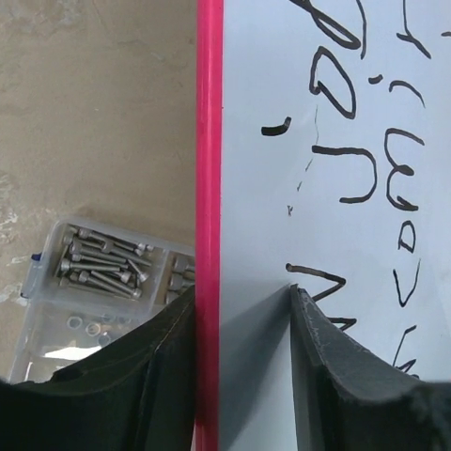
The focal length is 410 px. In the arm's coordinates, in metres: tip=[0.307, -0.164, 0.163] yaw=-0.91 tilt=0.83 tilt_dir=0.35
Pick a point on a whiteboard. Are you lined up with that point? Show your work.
Whiteboard: at (354, 72)
Going straight down, the gripper lands at: (246, 295)
Gap right in the image ≈ 0.041 m
Gap up in the image ≈ 0.084 m
Image right, in the arm's axes = (cos(yaw), sin(yaw)) = (cos(-0.91), sin(-0.91)) = (0.614, -0.790)
Image up, in the arm's axes = (-sin(yaw), cos(yaw)) = (0.790, 0.614)
Move = gap right × image right + gap up × image up = 0.041 × (0.614, -0.790) + 0.084 × (0.790, 0.614) = (0.092, 0.019) m
New position = tip + move = (0.307, -0.164) + (0.092, 0.019) = (0.399, -0.145) m
Length of the move = √(0.092² + 0.019²) = 0.094 m
Lined up (within 0.02 m)? 0.094 ≥ 0.02, so no
